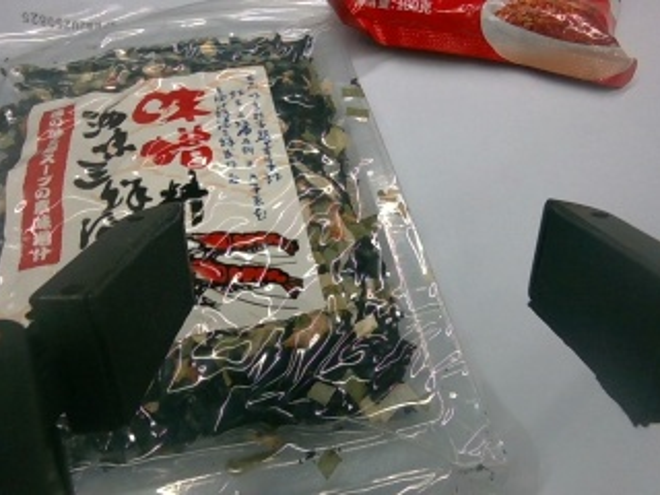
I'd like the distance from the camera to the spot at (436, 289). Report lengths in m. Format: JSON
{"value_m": 0.144}
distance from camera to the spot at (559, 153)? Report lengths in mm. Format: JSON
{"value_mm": 188}
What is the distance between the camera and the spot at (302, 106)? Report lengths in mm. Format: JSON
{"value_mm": 186}
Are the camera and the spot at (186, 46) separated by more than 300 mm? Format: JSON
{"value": false}
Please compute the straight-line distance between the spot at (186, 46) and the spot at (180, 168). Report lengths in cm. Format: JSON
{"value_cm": 7.8}
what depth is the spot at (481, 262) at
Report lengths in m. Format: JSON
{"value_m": 0.161}
